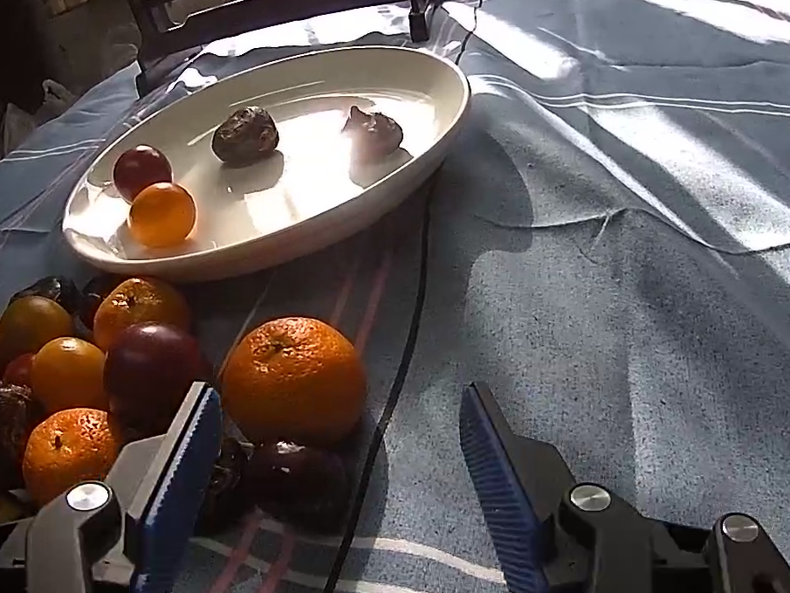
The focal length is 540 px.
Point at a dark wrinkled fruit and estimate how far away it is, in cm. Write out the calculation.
Position in the image: (243, 137)
Edge pixels: (214, 152), (273, 123)
Size in the image = sqrt((273 - 214)^2 + (152 - 123)^2) = 66 px
Real size: about 4.3 cm
Distance from the camera = focal length * real size / size in the image = 540 * 4.3 / 66 = 35.2 cm
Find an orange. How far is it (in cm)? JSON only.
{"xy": [292, 378], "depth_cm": 15.3}
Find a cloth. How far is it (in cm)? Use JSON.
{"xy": [714, 256], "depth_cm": 18.0}
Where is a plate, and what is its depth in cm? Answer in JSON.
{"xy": [306, 196], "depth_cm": 28.9}
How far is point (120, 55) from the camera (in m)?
1.270
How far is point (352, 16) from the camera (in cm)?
63.5
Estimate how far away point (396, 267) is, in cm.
23.3
